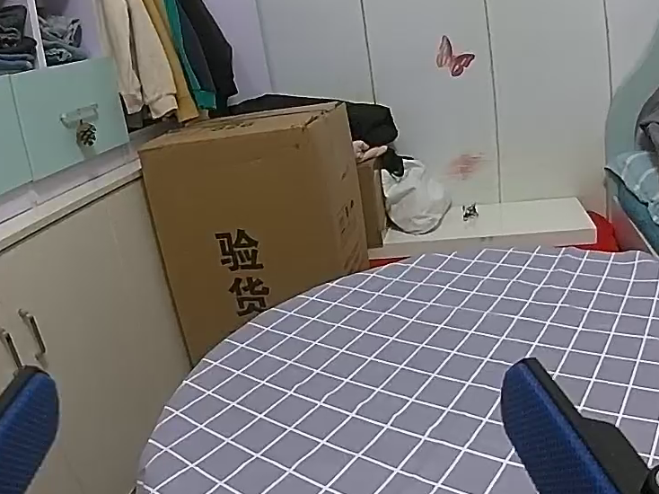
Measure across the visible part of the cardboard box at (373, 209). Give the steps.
Actual span ~ 25.6 cm
Endpoints: (368, 159), (378, 247)
Span in pixels = sqrt((378 - 368)**2 + (247 - 159)**2) = 89 px
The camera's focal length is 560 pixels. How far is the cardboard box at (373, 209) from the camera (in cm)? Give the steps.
Distance from the camera = focal length * actual span / span in pixels = 560 * 25.6 / 89 = 161.1 cm
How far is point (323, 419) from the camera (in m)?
0.426
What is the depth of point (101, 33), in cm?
136.8
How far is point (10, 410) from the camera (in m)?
0.086
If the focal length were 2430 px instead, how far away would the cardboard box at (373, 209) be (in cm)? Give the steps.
Distance from the camera = focal length * actual span / span in pixels = 2430 * 25.6 / 89 = 699.0 cm
